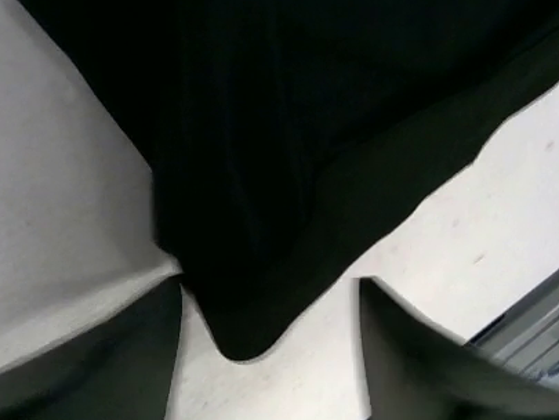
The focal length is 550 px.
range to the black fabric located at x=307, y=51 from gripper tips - 6.4 cm
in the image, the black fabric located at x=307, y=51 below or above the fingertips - above
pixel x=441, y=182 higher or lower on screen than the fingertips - higher
